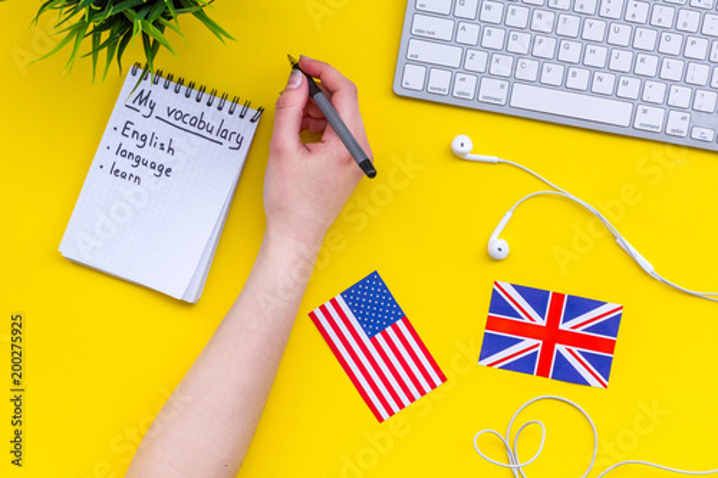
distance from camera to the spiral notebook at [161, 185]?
71.6 cm
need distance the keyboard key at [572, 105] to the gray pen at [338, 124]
17.5 cm
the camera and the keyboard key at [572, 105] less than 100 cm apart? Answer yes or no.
yes
